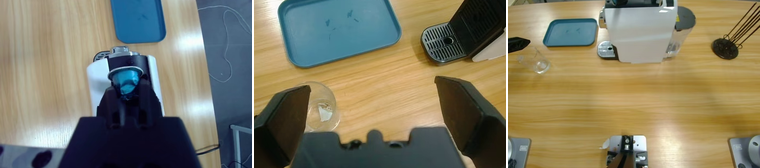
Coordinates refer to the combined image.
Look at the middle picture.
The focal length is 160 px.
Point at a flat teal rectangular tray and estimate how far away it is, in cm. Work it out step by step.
Pixel: (338, 20)
Edges: (282, 37), (393, 10)
Apparent span = √((393 − 282)² + (37 − 10)²) = 114 px
Actual span ≈ 24.2 cm
Depth = focal length × actual span ÷ apparent span = 160 × 24.2 ÷ 114 = 34.0 cm
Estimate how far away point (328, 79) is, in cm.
31.4
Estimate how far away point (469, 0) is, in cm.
27.6
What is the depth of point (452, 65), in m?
0.338
